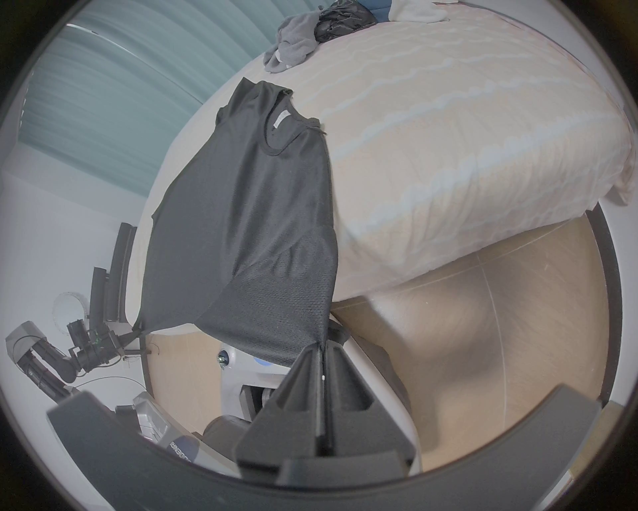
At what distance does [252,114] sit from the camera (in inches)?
9.97

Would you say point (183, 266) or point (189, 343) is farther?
point (189, 343)

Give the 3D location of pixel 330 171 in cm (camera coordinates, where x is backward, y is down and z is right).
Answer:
(-15.0, -7.8, 1.1)

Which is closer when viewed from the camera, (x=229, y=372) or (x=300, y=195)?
(x=300, y=195)

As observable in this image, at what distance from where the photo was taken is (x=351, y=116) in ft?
0.51

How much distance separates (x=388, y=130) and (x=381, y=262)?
0.422 ft

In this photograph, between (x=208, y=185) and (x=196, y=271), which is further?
(x=208, y=185)

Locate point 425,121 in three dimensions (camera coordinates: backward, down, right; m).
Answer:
(-0.116, -0.122, 0.097)

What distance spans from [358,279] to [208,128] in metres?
0.69

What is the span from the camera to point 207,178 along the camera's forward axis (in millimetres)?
271

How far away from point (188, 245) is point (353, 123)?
12.15 inches

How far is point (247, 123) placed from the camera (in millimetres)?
252

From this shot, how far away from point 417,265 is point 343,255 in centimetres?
10.6

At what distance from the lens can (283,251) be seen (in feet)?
0.51

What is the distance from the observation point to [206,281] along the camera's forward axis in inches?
8.34

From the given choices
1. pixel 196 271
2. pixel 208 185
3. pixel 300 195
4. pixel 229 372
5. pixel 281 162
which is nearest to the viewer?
pixel 300 195

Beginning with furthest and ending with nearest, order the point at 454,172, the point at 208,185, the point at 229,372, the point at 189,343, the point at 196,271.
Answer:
the point at 189,343, the point at 229,372, the point at 208,185, the point at 196,271, the point at 454,172

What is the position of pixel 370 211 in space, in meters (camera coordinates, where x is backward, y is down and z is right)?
(-0.134, -0.036, 0.042)

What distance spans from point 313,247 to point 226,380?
19.37 inches

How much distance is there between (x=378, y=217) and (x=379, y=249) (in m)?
0.03

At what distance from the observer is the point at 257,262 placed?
170mm

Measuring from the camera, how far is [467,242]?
6.46 inches

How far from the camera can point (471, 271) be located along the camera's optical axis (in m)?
0.39
